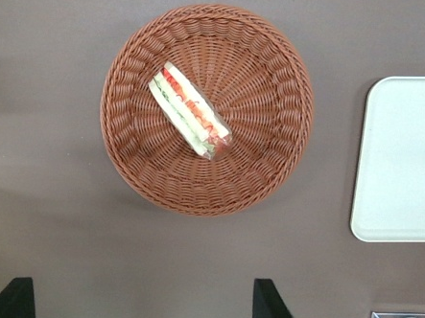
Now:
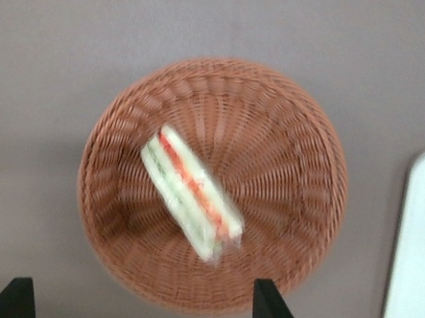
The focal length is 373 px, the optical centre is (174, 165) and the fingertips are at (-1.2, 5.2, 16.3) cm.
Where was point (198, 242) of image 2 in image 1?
[195, 143]
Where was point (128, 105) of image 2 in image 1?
[137, 46]
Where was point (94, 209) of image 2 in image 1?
[114, 131]
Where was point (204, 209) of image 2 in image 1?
[200, 119]
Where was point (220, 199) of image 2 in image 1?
[211, 111]
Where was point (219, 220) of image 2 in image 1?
[211, 126]
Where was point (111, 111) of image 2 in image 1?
[124, 51]
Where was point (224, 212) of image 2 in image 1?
[215, 119]
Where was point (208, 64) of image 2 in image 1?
[199, 8]
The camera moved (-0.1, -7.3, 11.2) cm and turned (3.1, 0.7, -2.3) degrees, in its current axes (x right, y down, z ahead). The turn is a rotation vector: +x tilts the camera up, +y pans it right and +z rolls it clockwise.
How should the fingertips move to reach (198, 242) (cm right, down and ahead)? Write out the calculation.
In image 1: (195, 143)
Lens distortion: small
With the camera's turn undone = (195, 143) rotated by (-3.1, -0.7, 2.3) degrees = (191, 164)
Disparity in y = 164 − 242 = -78 px
Pixels from centre = 164 − 165 = -1 px
Depth = (focal length × move down − pixels from centre × move ahead) ÷ disparity = (373 × (-7.3) − (-1) × 11.2) ÷ (-78) = (-2722.9 − (-11.2)) ÷ (-78) = -2711.7 ÷ (-78) = 34.8 cm
Right of the camera = (x − centre x) × depth ÷ focal length = (198 − 174) × 34.8 ÷ 373 = 2.2 cm
Down from the camera = (y − centre y) × depth ÷ focal length = (242 − 165) × 34.8 ÷ 373 = 7.2 cm
Offset = (right, down, depth) − fingertips = (2.2, 7.2, 34.8) − (-1.2, 5.2, 16.3) = (3.4, 2.0, 18.5) cm
Would the fingertips close on that exact spot? no
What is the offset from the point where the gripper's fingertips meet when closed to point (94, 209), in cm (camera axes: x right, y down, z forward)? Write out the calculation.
In image 1: (114, 131)
Lens distortion: small
With the camera's turn undone = (114, 131) rotated by (-3.1, -0.7, 2.3) degrees = (111, 149)
Disparity in y = 149 − 209 = -60 px
Pixels from centre = 149 − 165 = -16 px
Depth = (focal length × move down − pixels from centre × move ahead) ÷ disparity = (373 × (-7.3) − (-16) × 11.2) ÷ (-60) = (-2722.9 − (-179.2)) ÷ (-60) = -2543.7 ÷ (-60) = 42.4 cm
Right of the camera = (x − centre x) × depth ÷ focal length = (94 − 174) × 42.4 ÷ 373 = -9.1 cm
Down from the camera = (y − centre y) × depth ÷ focal length = (209 − 165) × 42.4 ÷ 373 = 5.0 cm
Offset = (right, down, depth) − fingertips = (-9.1, 5.0, 42.4) − (-1.2, 5.2, 16.3) = (-7.9, -0.2, 26.1) cm
Would the fingertips close on that exact spot? no
